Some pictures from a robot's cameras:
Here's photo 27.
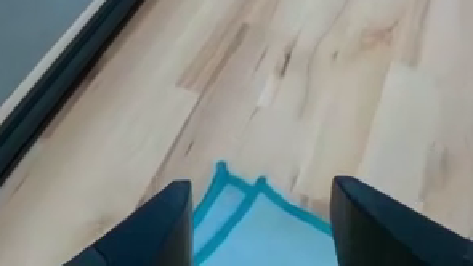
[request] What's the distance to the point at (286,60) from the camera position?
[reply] 442 mm
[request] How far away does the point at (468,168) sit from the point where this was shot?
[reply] 380 mm
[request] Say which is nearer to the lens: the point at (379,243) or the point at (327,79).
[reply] The point at (379,243)
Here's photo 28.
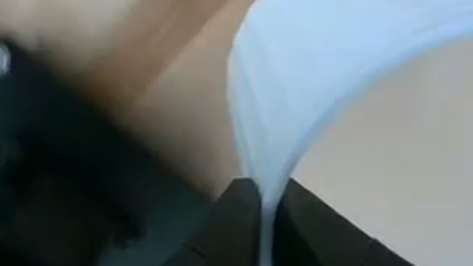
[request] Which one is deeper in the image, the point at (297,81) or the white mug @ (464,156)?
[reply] The white mug @ (464,156)
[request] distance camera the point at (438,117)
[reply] 158 mm
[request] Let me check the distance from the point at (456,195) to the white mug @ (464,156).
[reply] 12 mm
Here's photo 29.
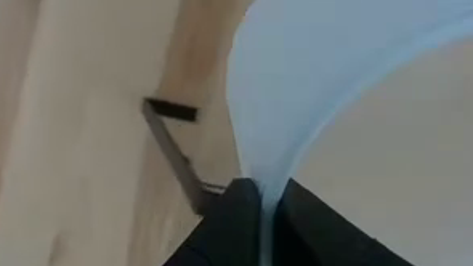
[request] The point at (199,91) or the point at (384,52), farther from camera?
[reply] The point at (199,91)
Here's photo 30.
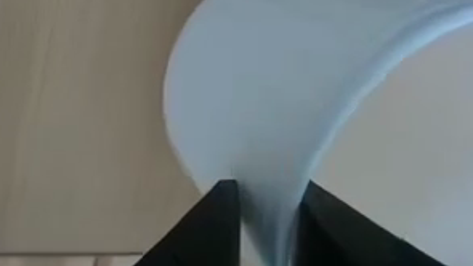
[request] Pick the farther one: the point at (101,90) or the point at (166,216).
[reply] The point at (166,216)
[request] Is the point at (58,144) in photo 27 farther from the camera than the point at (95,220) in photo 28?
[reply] Yes
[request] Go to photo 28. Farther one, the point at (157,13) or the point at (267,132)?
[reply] The point at (157,13)
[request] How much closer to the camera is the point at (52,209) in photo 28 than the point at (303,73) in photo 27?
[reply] 262 mm
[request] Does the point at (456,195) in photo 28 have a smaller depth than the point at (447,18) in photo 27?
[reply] Yes
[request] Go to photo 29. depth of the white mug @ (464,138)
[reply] 151 mm
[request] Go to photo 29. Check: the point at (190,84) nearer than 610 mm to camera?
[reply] Yes
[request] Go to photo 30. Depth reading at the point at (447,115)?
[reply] 152 mm
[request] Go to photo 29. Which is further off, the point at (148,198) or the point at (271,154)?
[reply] The point at (148,198)
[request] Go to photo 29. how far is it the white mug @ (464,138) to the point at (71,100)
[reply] 275 mm
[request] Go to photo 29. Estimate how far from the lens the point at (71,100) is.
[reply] 357 mm
